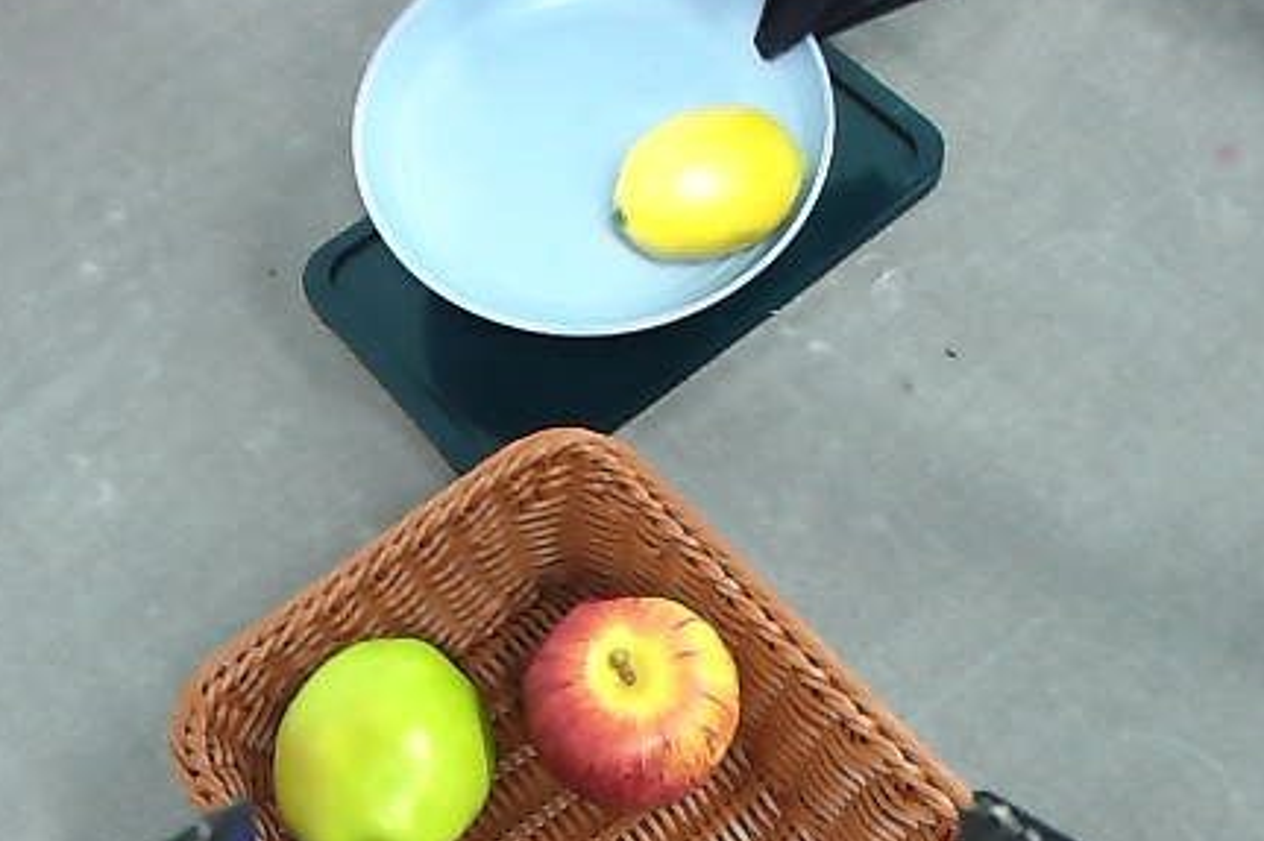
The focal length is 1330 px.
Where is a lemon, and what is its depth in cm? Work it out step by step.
Location: (708, 180)
Edge pixels: (617, 183), (805, 183)
Size in pixels = 805 - 617 = 188 px
Actual size: about 8.0 cm
Depth = focal length * actual size / size in pixels = 1330 * 8.0 / 188 = 56.6 cm
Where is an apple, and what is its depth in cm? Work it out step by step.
Location: (634, 698)
Edge pixels: (525, 716), (737, 689)
Size in pixels = sqrt((737 - 525)^2 + (716 - 689)^2) = 214 px
Actual size: about 7.2 cm
Depth = focal length * actual size / size in pixels = 1330 * 7.2 / 214 = 44.7 cm
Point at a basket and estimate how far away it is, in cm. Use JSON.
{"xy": [825, 839], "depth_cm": 47.5}
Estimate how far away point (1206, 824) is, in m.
0.48
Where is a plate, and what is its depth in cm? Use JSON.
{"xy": [505, 147], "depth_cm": 61.9}
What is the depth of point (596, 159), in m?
0.62
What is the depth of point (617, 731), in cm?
43.4
